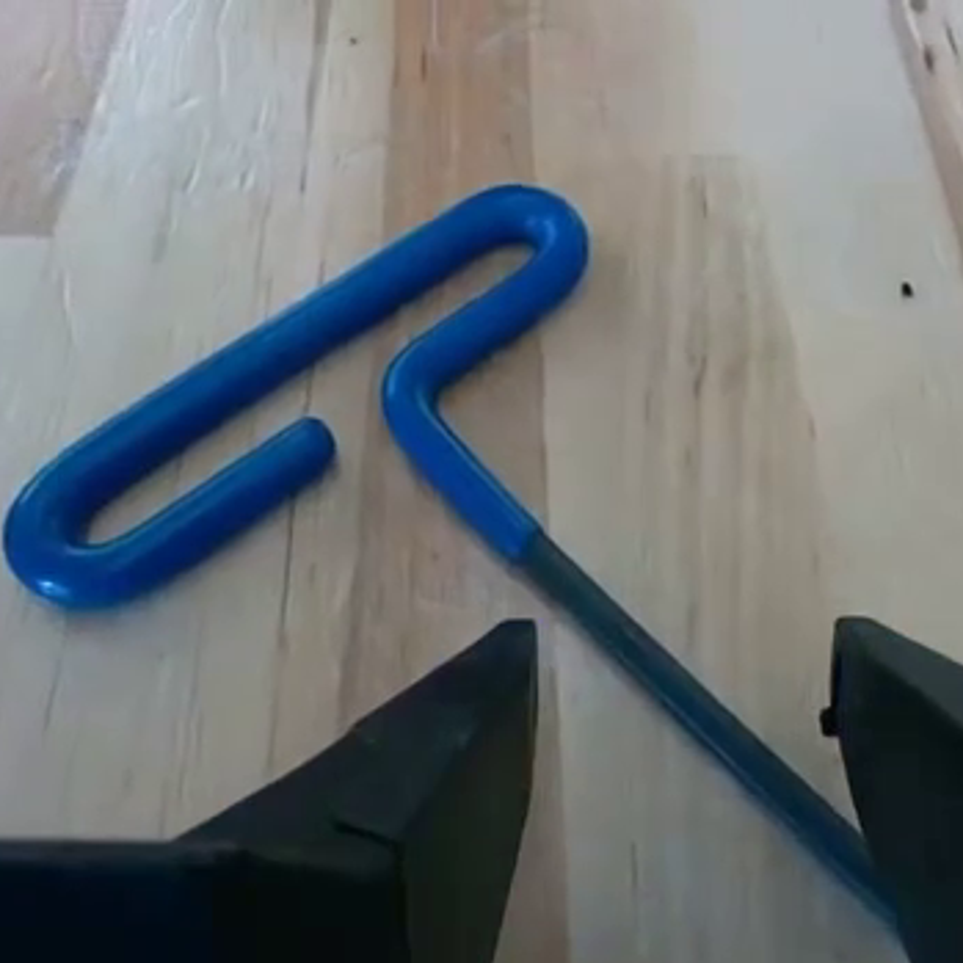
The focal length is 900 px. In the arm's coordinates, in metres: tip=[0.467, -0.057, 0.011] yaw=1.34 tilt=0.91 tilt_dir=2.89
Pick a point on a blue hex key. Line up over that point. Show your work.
Blue hex key: pixel (78, 575)
Where the gripper would land: (688, 699)
Gap right in the picture: about -0.084 m
Gap up in the picture: about 0.015 m
Picture right, in the arm's axes = (cos(yaw), sin(yaw)) = (cos(1.34), sin(1.34)) = (0.229, 0.973)
Picture up, in the arm's axes = (-sin(yaw), cos(yaw)) = (-0.973, 0.229)
Move = gap right * picture right + gap up * picture up = -0.084 * (0.229, 0.973) + 0.015 * (-0.973, 0.229) = (-0.034, -0.078) m
New position = tip + move = (0.467, -0.057) + (-0.034, -0.078) = (0.433, -0.135) m
Length of the move = sqrt((-0.034)^2 + (-0.078)^2) = 0.085 m
Lined up before the move (within 0.02 m)? 0.085 >= 0.02, so no
